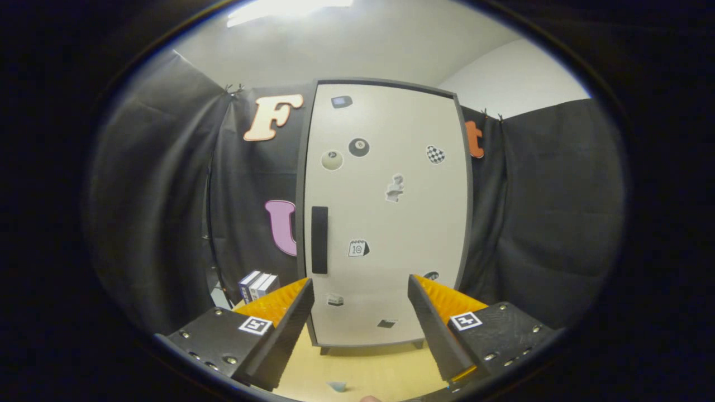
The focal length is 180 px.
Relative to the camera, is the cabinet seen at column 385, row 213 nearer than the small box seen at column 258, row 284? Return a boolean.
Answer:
True
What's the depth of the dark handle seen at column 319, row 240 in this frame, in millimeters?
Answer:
328 mm
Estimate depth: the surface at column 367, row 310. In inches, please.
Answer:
14.3 in
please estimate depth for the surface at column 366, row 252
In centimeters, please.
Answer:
35.2 cm
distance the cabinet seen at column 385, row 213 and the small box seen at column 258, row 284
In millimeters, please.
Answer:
547 mm
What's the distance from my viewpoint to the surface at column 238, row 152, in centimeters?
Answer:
72.4 cm
